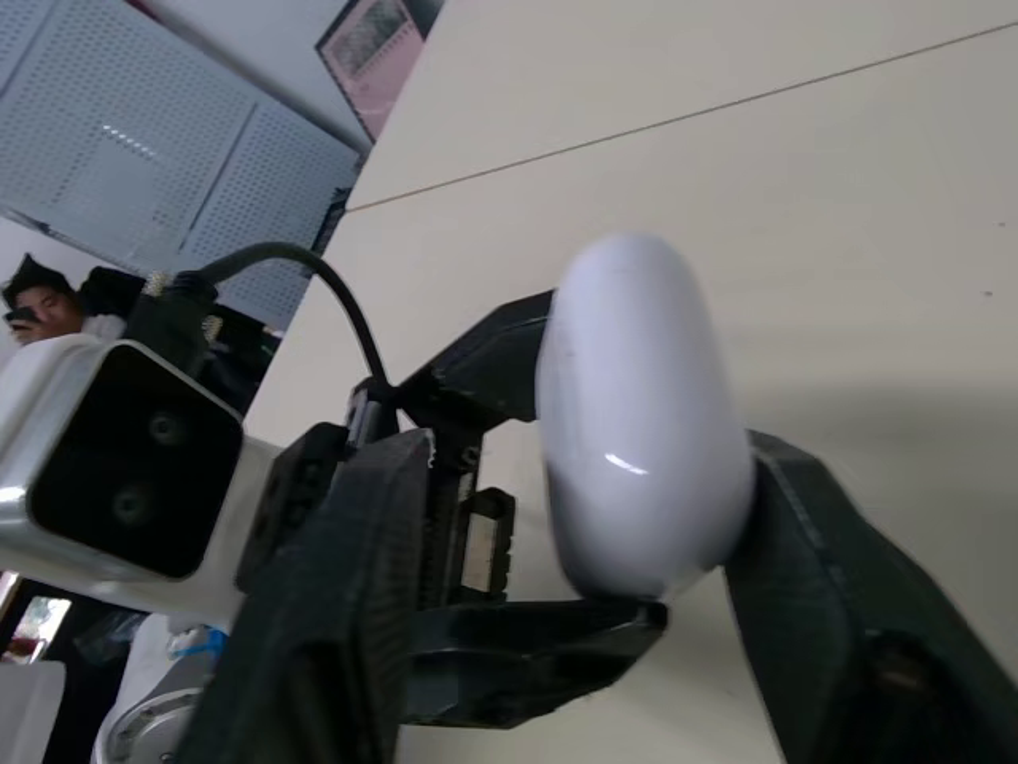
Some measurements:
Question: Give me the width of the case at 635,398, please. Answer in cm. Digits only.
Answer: 2.5

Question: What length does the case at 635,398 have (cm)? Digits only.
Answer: 4.9

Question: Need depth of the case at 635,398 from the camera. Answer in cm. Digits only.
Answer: 7.5

